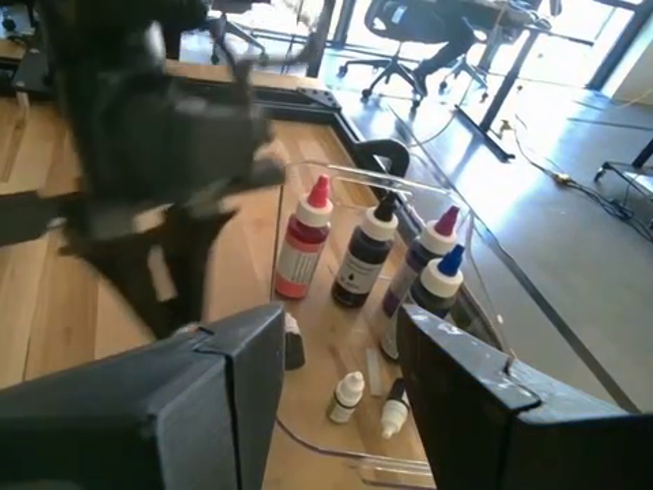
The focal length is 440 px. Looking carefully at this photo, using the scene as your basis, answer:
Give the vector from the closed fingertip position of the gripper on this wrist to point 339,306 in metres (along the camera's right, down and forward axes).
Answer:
(0.006, 0.038, 0.296)

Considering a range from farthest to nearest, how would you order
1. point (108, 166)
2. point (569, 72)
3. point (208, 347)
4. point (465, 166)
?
point (569, 72), point (465, 166), point (108, 166), point (208, 347)

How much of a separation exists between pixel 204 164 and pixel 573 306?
6.840 ft

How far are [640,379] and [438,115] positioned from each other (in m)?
2.18

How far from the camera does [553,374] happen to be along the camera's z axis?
5.234 feet

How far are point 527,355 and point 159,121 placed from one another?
67.34 inches

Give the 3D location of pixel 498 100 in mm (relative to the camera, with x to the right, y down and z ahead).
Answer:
(1200, -1016, 3132)

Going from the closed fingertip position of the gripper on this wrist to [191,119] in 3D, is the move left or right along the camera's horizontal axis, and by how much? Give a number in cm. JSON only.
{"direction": "left", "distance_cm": 6.3}

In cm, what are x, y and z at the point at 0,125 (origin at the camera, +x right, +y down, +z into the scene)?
(-36.5, -13.4, 47.2)

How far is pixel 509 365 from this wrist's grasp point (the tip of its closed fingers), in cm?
4.4

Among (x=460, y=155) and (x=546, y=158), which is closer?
(x=460, y=155)

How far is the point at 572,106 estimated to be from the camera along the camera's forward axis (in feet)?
13.64

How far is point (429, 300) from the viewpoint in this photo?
342 millimetres

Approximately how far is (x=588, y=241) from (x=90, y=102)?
2.68 m

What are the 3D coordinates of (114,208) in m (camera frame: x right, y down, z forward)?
(-0.101, -0.017, 0.204)

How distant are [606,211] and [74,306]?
3091mm

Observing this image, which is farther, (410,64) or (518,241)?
(410,64)

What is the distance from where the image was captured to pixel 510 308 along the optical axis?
1.81m

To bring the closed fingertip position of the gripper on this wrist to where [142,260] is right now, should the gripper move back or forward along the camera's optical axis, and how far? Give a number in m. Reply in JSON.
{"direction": "forward", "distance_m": 0.115}

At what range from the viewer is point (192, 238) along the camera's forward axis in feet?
0.81

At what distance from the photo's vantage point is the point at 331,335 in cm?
37.9

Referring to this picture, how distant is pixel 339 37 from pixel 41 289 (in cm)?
351.3

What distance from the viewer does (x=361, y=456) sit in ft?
1.00

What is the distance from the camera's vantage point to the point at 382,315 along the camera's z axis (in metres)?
0.41

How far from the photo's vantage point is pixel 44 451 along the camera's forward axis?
0.113 ft

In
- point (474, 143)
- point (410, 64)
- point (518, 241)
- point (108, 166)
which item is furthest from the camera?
point (410, 64)
